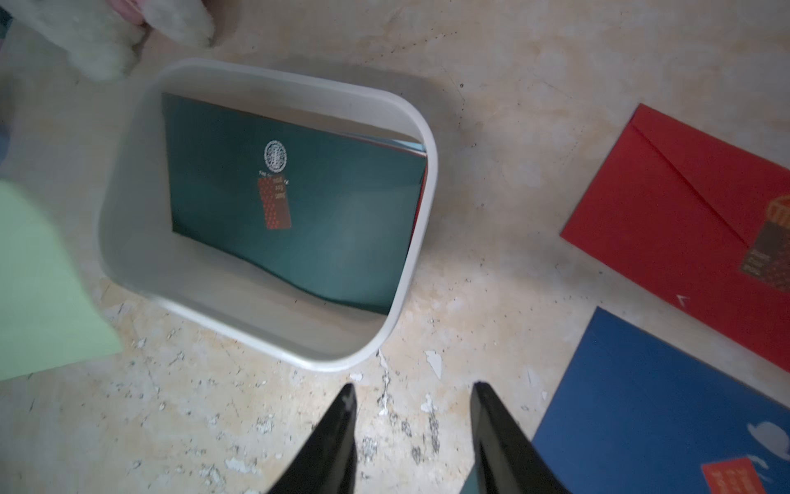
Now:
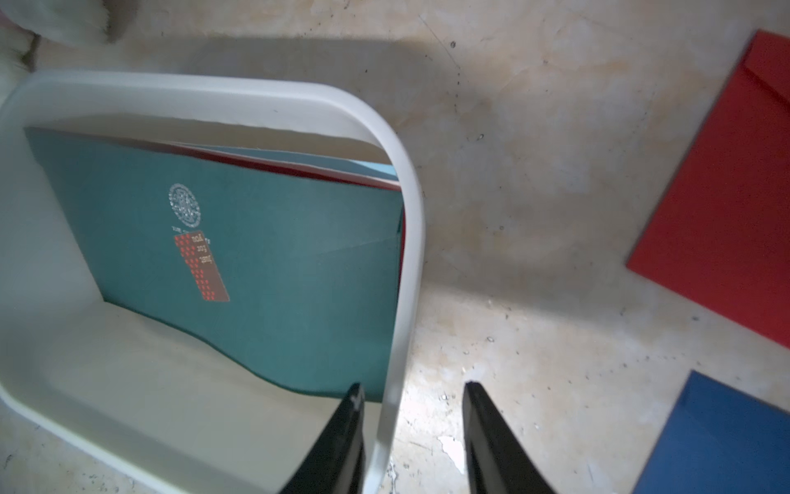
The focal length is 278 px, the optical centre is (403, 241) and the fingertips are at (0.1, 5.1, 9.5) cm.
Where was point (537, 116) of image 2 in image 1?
[511, 136]
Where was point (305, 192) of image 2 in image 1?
[368, 153]
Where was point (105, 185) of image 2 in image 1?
[213, 139]
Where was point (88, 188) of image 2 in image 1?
[198, 139]
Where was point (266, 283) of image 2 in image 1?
[321, 216]
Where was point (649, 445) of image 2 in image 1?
[569, 357]
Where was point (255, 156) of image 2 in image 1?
[330, 130]
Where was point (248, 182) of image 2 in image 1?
[330, 143]
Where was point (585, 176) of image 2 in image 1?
[538, 177]
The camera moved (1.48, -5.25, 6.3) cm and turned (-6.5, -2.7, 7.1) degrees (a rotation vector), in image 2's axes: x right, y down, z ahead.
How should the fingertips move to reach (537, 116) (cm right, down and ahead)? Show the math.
Same point in image 1: (511, 136)
Lens distortion: small, but non-square pixels can throw off triangulation
Estimated depth ~ 14.3 cm
Right of the camera ~ 6.9 cm
Down from the camera ~ -6.0 cm
From the fingertips = (right, down, depth) - fingertips = (6.9, -6.0, 14.3) - (0.1, 5.1, 9.5) = (6.8, -11.1, 4.8) cm
Between the fingers? no
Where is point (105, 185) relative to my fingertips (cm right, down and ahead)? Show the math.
Same point in image 1: (213, 139)
Lens distortion: small
With the camera's turn undone = (213, 139) rotated by (6.5, 2.7, -7.1) degrees = (211, 130)
Shift in x = 211 - 105 = 106 px
Pixels from centre = 211 - 403 = -192 px
Depth = (focal length * move right - pixels from centre * move ahead) / shift = (278 * 1.48 - (-192) * 6.3) / 106 = (411.44 - (-1209.6)) / 106 = 1621.04 / 106 = 15.3 cm
Right of the camera ~ -16.5 cm
Down from the camera ~ -2.9 cm
From the fingertips = (right, down, depth) - fingertips = (-16.5, -2.9, 15.3) - (0.1, 5.1, 9.5) = (-16.6, -8.0, 5.8) cm
Between the fingers? no
